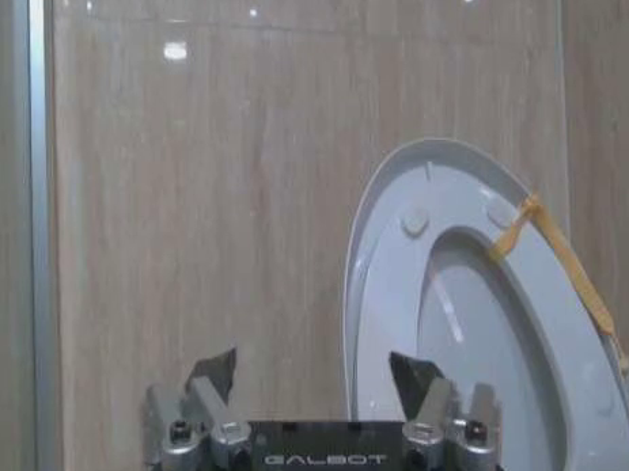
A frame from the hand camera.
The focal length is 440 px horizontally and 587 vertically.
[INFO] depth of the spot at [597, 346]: 59.8 centimeters
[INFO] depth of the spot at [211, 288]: 77.1 centimeters
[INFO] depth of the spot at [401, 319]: 55.8 centimeters
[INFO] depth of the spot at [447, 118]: 94.3 centimeters
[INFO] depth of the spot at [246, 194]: 80.5 centimeters
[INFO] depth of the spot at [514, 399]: 62.7 centimeters
